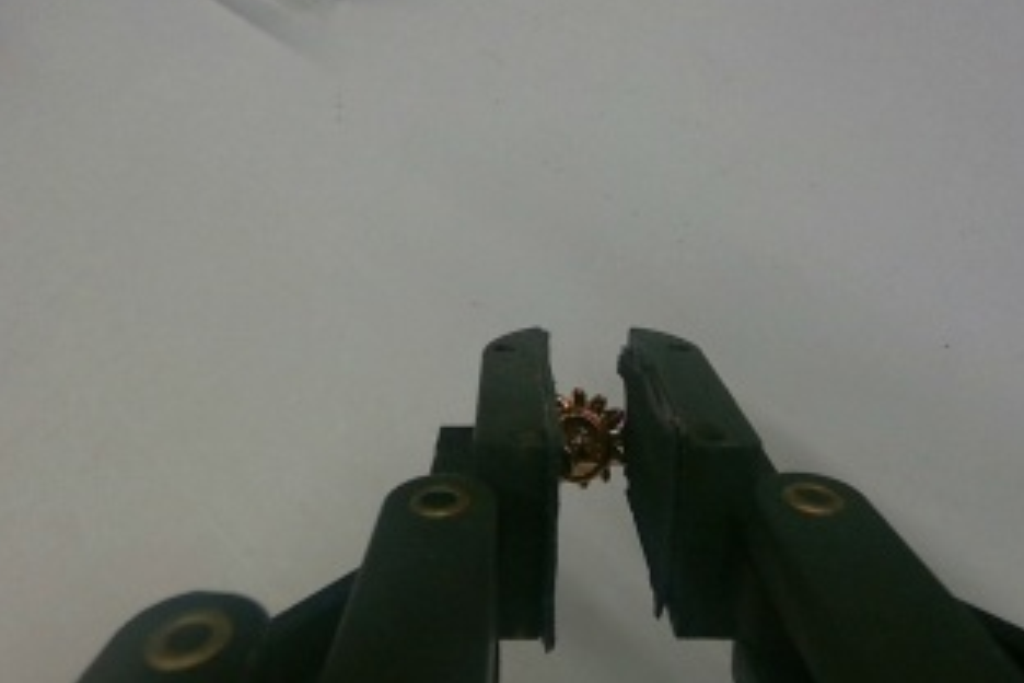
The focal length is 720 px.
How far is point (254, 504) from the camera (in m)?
0.16
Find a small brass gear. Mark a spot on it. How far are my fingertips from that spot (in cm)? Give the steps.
Where the fingertips would meet: pixel (580, 388), depth ≈ 11.2 cm
Small brass gear: pixel (585, 435), depth ≈ 10.1 cm
Forward = object depth - fingertip depth = 10.1 - 11.2 = -1.1 cm
Right of the fingertips ≈ 0.0 cm
Down from the fingertips ≈ 0.6 cm
Straight-line distance = sqrt(forward^2 + right^2 + down^2) = sqrt((-1.1)^2 + 0.0^2 + 0.6^2) = 1.3 cm
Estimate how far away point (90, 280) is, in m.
0.19
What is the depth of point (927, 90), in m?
0.19
